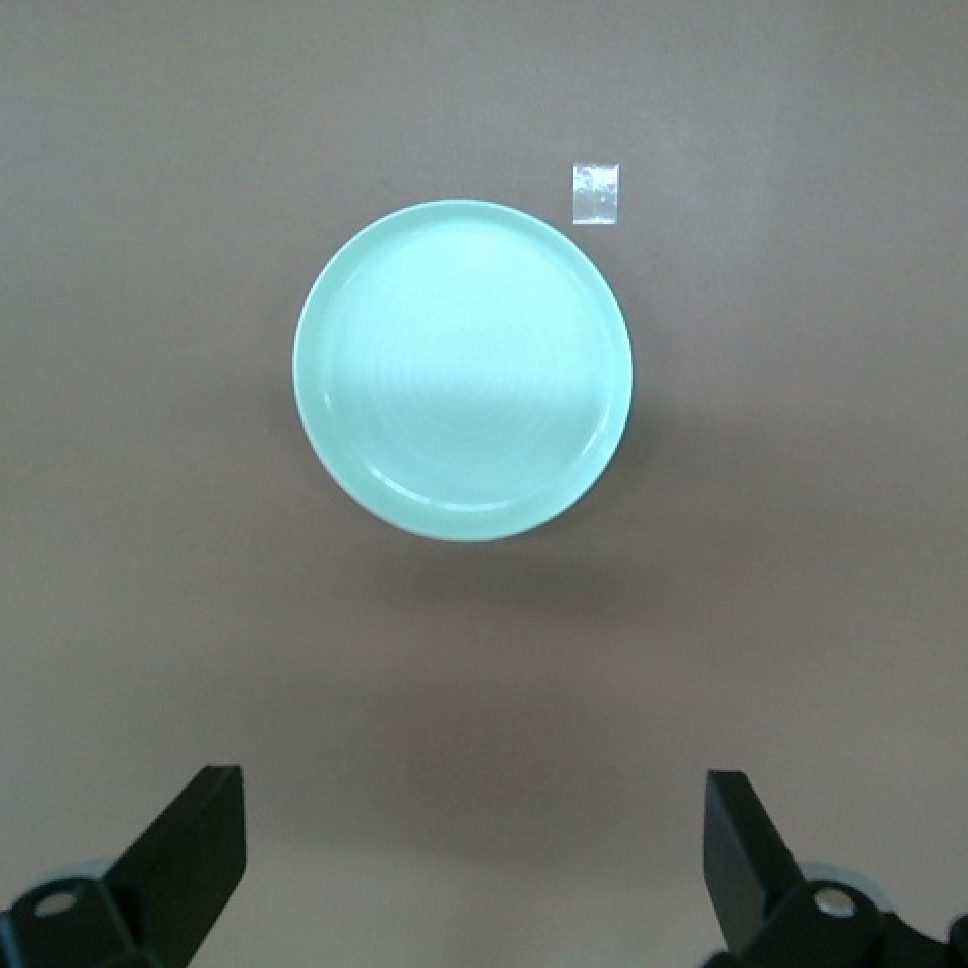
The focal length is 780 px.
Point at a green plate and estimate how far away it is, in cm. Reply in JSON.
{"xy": [464, 353], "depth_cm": 43.3}
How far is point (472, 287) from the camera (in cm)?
42.2
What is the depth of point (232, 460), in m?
0.457
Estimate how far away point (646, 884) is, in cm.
52.5
